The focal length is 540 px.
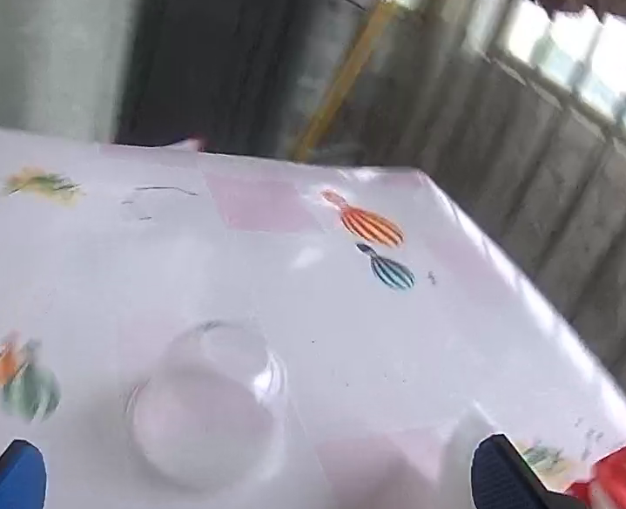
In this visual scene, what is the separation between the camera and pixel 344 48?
1602 mm

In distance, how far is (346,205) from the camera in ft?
1.71

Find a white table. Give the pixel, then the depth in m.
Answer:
(170, 302), 0.326 m

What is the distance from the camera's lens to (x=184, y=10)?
0.81 meters

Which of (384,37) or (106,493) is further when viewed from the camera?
(384,37)

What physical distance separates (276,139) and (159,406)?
832 millimetres

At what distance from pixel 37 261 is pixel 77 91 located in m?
0.51

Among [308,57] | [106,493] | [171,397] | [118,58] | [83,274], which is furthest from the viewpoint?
[308,57]

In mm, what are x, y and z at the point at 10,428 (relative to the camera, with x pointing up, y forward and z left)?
(-80, 212, 141)

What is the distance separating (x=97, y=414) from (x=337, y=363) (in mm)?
153

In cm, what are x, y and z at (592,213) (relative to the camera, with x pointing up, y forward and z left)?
(10.2, 109.7, -63.7)

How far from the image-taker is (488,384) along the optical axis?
14.35 inches

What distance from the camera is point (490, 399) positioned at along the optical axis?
352 millimetres

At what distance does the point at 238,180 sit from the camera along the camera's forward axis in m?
0.49

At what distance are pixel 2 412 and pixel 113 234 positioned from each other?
0.17m

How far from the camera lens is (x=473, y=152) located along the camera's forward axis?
1.44 metres

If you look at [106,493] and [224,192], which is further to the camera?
[224,192]

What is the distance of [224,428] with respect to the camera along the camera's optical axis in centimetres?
26.2

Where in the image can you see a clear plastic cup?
(209, 419)
